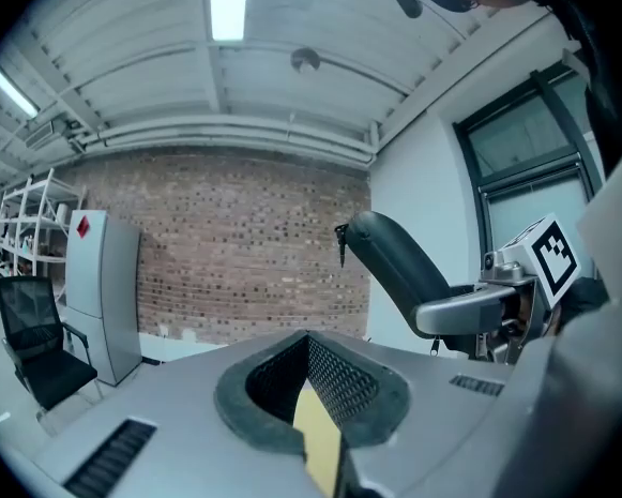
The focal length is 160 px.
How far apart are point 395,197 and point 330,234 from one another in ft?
2.646

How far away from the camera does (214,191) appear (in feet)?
4.892

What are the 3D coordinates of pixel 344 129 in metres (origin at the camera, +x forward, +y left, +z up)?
(1.701, -0.411, 1.465)

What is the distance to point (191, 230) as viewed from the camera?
1398 mm

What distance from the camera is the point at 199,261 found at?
55.23 inches

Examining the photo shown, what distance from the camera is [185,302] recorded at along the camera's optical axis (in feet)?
4.343

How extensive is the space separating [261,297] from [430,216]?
1700mm

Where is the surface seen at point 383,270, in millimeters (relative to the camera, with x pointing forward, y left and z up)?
(157, -74, -22)

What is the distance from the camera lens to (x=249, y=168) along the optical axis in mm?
1613

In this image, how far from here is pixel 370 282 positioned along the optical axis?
189.2 cm

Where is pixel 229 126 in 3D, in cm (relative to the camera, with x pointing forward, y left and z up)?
(126.7, 78.9, 120.7)

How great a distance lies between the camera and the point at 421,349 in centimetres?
107.3

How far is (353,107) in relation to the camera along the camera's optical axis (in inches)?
54.29

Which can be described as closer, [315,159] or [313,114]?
[313,114]

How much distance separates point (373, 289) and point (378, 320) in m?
0.368

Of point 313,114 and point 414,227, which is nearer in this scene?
point 414,227

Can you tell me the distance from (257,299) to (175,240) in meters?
1.047

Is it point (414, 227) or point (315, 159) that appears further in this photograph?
point (315, 159)

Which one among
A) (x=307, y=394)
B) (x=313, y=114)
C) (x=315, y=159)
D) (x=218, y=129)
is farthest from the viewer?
(x=315, y=159)

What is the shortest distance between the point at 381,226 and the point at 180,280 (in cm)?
183.6

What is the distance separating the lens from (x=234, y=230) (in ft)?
5.005

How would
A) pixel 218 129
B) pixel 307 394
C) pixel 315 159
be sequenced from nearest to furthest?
1. pixel 307 394
2. pixel 218 129
3. pixel 315 159

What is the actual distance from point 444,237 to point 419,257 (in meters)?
1.259
